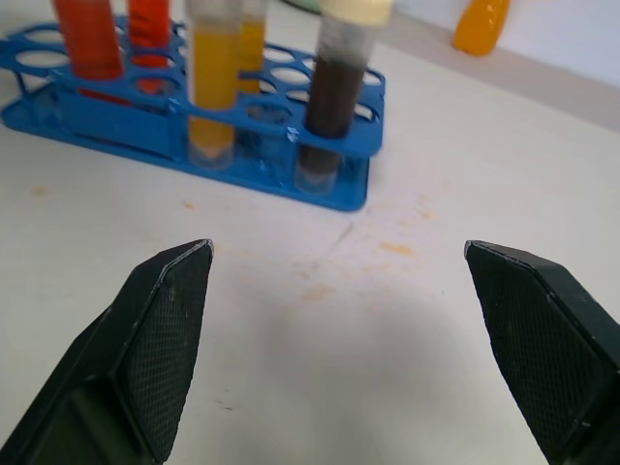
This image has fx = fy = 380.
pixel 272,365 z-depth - 15.9cm
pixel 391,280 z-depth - 21.0cm
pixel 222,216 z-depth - 22.4cm
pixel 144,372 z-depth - 6.1cm
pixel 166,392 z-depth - 6.9cm
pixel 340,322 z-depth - 18.3cm
